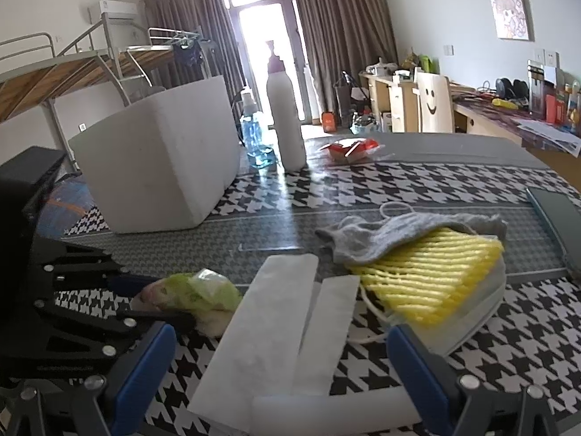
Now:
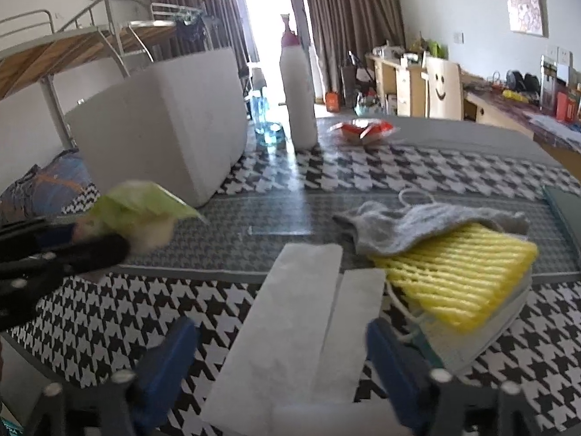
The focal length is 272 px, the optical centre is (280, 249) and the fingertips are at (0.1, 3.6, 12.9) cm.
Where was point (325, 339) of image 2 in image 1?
[302, 339]
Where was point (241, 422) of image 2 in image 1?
[226, 415]
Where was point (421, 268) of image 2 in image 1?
[392, 272]
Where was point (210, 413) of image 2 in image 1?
[198, 408]
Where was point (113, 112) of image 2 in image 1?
[113, 140]
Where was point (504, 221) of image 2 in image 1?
[478, 224]
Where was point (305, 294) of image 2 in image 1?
[284, 299]
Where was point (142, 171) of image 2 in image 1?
[141, 194]
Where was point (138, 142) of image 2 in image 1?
[137, 168]
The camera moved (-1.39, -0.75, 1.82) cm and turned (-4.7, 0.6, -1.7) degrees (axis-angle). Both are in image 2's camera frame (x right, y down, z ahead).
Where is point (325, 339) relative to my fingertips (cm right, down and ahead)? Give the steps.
Same point in image 1: (302, 339)
Lens distortion: small
With the camera's turn undone = (302, 339) rotated by (4.7, -0.6, 1.7) degrees = (296, 315)
Shift in x = 296 - 325 = -29 px
Pixels from centre = 296 - 280 = 16 px
Depth = (focal length * move right - pixels from centre * move ahead) / shift = (272 * (-1.39) - 16 * 1.82) / (-29) = (-378.08 - 29.12) / (-29) = -407.2 / (-29) = 14.0 cm
Right of the camera: about 2.4 cm
Down from the camera: about 4.9 cm
From the fingertips = (right, down, depth) - fingertips = (2.4, 4.9, 14.0) - (0.1, 3.6, 12.9) = (2.3, 1.3, 1.1) cm
Is that point where the fingertips would close? maybe
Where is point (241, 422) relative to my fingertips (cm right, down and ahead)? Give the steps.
Same point in image 1: (226, 415)
Lens distortion: noticeable, but triangulation still works here
With the camera's turn undone = (226, 415) rotated by (4.7, -0.6, 1.7) degrees = (221, 384)
Shift in y = 384 - 422 = -38 px
Pixels from centre = 384 - 249 = 135 px
Depth = (focal length * move down - pixels from centre * move ahead) / shift = (272 * (-0.75) - 135 * 1.82) / (-38) = (-204 - 245.7) / (-38) = -449.7 / (-38) = 11.8 cm
Right of the camera: about -2.0 cm
Down from the camera: about 8.8 cm
From the fingertips = (right, down, depth) - fingertips = (-2.0, 8.8, 11.8) - (0.1, 3.6, 12.9) = (-2.1, 5.2, -1.1) cm
Is that point where the fingertips would close? no
